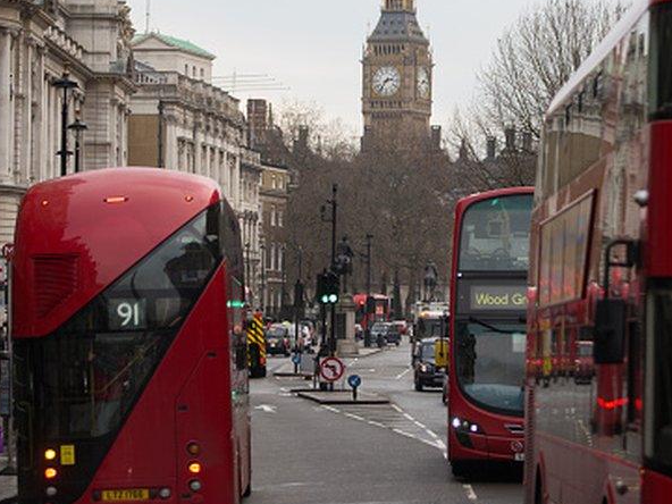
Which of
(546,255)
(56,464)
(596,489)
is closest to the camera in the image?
(596,489)

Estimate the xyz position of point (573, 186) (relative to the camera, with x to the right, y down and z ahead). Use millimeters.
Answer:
(1502, -412, 14688)

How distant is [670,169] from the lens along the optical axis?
10693 mm

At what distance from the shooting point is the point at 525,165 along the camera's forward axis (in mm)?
73879

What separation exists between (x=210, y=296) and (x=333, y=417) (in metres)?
32.6

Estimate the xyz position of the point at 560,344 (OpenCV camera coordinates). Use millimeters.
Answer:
(1465, 605, 15206)

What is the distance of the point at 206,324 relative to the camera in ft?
70.8

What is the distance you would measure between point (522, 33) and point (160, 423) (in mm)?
54990

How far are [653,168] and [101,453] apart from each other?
11.6 meters

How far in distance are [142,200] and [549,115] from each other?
17.8 ft

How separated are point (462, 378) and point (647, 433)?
1933 cm

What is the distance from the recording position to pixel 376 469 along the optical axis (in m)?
33.8

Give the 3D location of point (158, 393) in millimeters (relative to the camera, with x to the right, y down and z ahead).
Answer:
(-1631, 1299, 21502)

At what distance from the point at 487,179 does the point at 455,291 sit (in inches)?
1851

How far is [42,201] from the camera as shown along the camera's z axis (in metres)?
22.0

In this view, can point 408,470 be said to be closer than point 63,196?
No

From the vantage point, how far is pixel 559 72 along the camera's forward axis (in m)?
74.1

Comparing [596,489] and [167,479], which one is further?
[167,479]

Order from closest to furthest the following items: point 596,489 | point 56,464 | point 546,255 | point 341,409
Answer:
point 596,489 → point 546,255 → point 56,464 → point 341,409

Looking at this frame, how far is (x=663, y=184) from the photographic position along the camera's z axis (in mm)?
10718

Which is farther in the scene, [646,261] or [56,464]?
[56,464]

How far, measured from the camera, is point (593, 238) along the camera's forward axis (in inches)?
521

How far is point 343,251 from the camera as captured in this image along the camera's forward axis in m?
79.6
